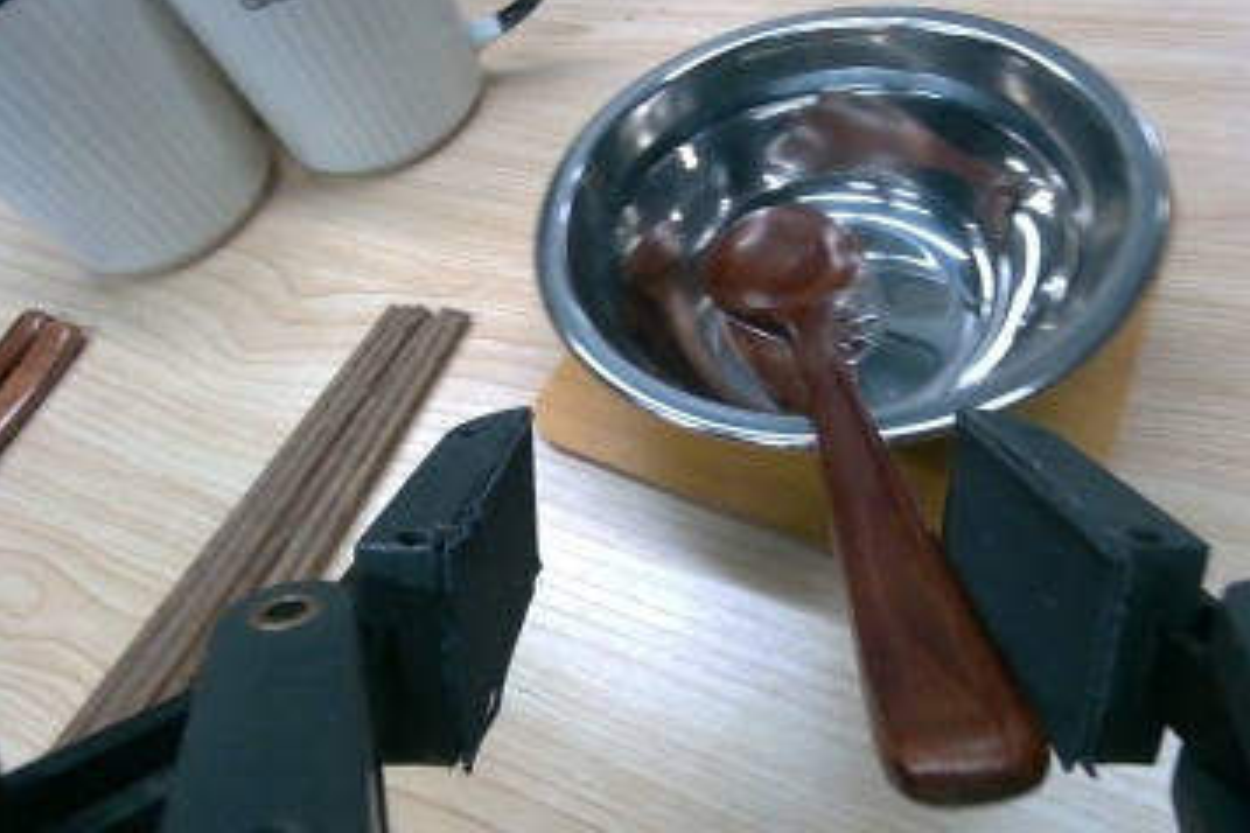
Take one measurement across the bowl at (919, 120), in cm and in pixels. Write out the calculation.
Actual size ≈ 13.2 cm
Edges: (536, 245), (1169, 206)
Apparent size = sqrt((1169 - 536)^2 + (245 - 206)^2) = 634 px
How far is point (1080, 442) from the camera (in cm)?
17.5
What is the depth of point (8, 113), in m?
0.227
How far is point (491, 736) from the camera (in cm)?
17.0
